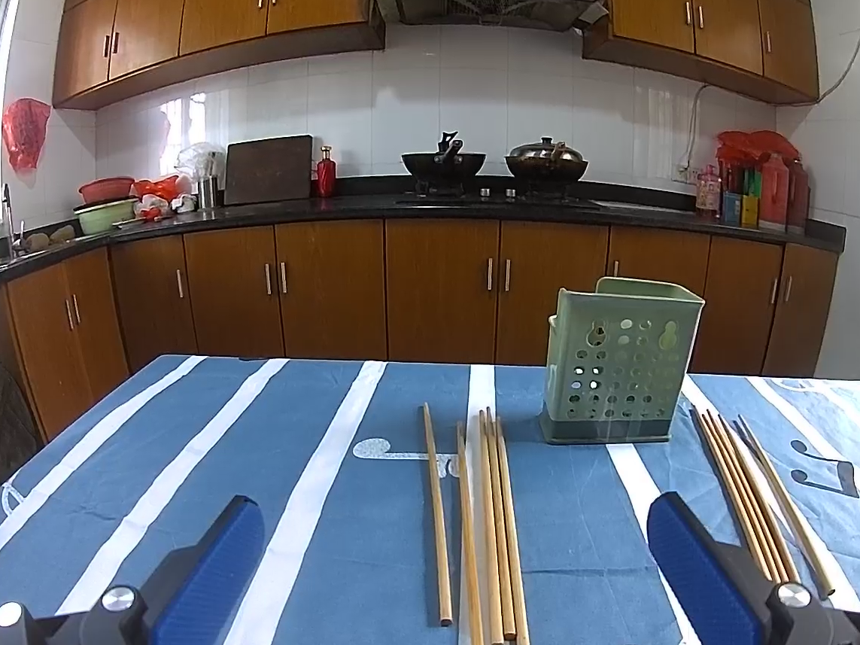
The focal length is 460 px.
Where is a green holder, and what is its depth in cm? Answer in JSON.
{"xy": [614, 371], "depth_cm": 39.5}
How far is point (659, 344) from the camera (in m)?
0.38
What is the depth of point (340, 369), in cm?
55.7
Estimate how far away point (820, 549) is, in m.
0.27
